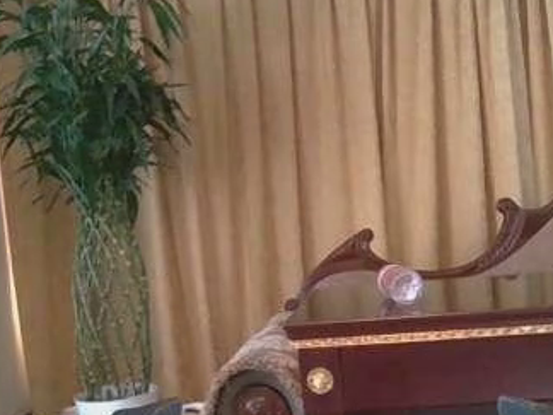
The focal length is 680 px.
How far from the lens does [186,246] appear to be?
3.314 m

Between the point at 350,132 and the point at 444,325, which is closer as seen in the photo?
the point at 444,325

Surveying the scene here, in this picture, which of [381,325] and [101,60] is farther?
[101,60]

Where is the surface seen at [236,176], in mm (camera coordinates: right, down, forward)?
(-190, -144, 3303)

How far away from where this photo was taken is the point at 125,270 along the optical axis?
8.821 feet

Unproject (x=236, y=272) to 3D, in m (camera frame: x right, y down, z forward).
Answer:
(-0.193, 0.323, 3.308)

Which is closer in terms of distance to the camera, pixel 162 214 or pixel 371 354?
pixel 371 354

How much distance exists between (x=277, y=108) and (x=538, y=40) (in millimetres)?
1260

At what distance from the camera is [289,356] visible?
6.095ft

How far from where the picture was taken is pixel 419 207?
3.172m

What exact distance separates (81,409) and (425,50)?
7.163 ft

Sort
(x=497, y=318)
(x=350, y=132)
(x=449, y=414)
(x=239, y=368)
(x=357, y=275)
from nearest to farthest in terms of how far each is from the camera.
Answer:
1. (x=497, y=318)
2. (x=449, y=414)
3. (x=239, y=368)
4. (x=357, y=275)
5. (x=350, y=132)

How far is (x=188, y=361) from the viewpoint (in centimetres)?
333.5

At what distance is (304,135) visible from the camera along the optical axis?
326.0cm

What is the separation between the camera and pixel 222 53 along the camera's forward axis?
3314 mm

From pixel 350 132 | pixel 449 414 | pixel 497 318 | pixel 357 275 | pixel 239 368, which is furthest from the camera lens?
pixel 350 132

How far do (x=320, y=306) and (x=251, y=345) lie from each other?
88.5 centimetres

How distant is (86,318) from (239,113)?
4.061 ft

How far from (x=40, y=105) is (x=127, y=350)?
1021 mm

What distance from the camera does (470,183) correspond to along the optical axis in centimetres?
312.4

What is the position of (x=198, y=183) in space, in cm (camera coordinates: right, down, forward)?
(-37.5, -11.1, 332.7)

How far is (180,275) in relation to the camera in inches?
131.44

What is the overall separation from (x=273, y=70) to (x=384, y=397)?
2.407 metres
